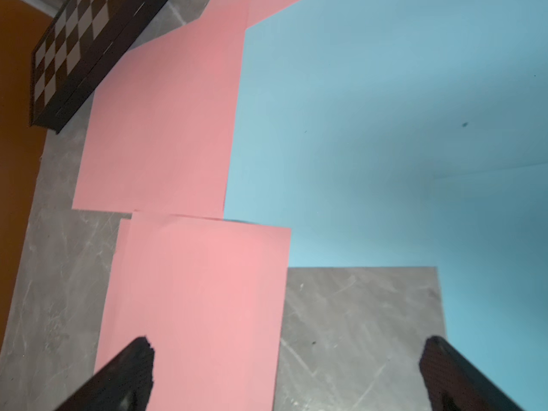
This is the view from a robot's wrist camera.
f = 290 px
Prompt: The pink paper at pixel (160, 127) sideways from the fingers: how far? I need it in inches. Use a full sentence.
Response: The TCP must translate sideways to align with the pink paper at pixel (160, 127), by 5.9 inches to the left.

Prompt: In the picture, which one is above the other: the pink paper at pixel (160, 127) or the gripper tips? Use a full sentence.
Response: The pink paper at pixel (160, 127) appears above the gripper tips in the picture.

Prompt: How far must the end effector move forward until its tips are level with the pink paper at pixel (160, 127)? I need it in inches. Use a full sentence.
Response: The forward distance from the fingertips along the tool axis to the pink paper at pixel (160, 127) is 10.4 inches.

